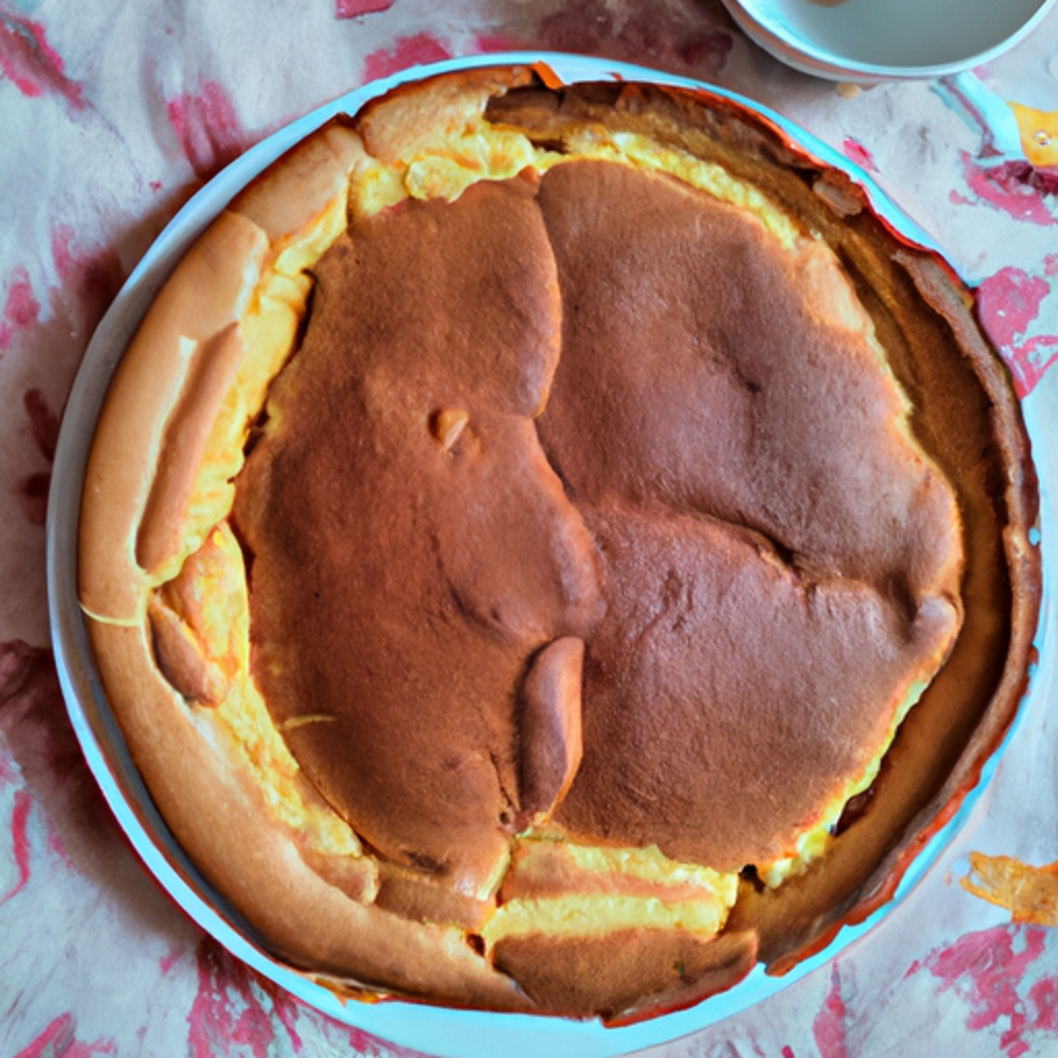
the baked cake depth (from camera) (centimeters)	31.7
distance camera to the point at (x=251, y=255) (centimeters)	32.9
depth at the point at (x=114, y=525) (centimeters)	33.3
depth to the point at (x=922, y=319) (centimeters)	33.6
